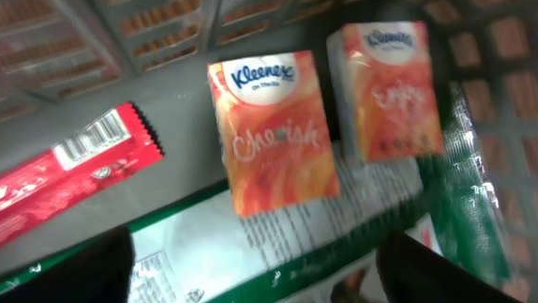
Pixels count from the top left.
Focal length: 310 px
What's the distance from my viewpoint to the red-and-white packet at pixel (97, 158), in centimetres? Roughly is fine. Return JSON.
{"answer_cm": 14}
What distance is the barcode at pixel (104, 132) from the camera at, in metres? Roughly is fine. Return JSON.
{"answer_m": 0.15}
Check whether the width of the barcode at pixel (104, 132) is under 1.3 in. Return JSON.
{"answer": true}
